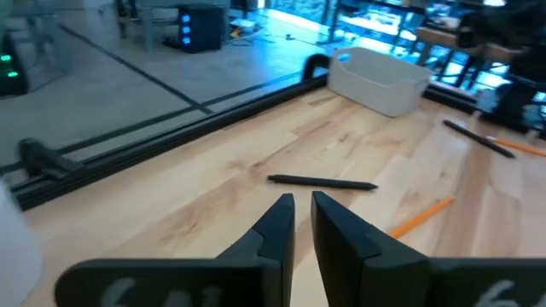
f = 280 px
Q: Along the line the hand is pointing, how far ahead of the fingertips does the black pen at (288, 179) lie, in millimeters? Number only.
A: 220
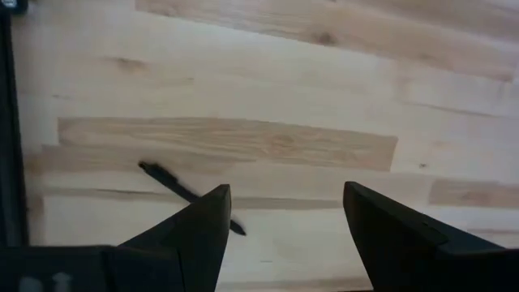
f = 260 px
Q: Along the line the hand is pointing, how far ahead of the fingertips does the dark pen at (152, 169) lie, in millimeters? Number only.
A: 158
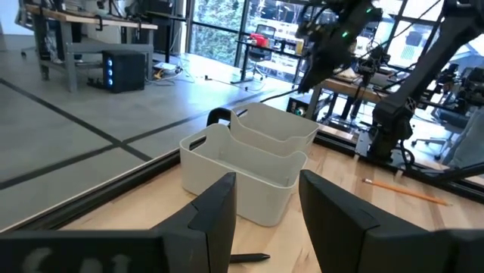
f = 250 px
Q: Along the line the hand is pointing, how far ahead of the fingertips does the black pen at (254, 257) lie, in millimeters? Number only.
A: 145
